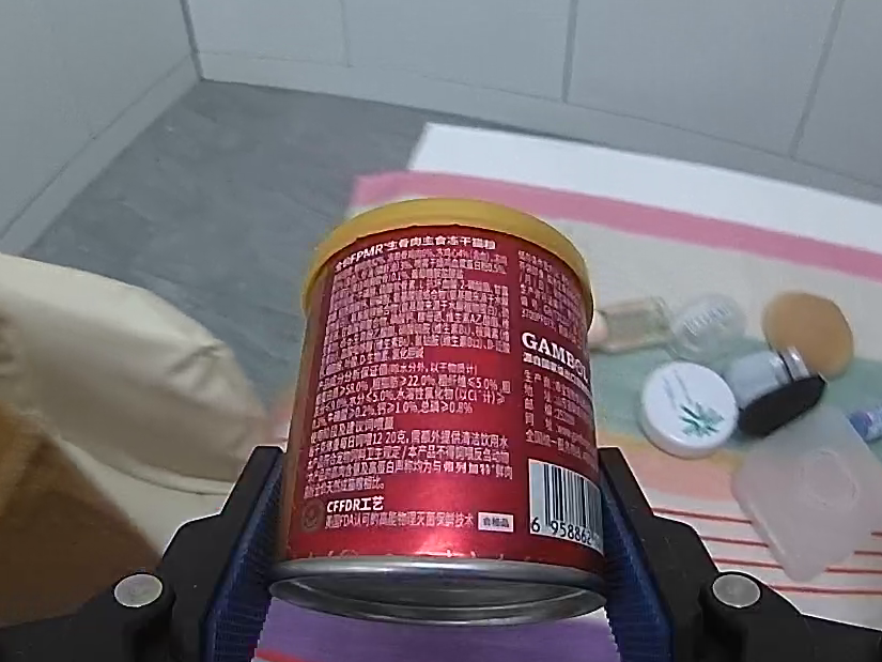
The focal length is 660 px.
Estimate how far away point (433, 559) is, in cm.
8.0
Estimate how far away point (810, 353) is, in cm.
36.6
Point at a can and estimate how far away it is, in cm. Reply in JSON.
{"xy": [438, 479], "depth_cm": 8.7}
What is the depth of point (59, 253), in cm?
112.7
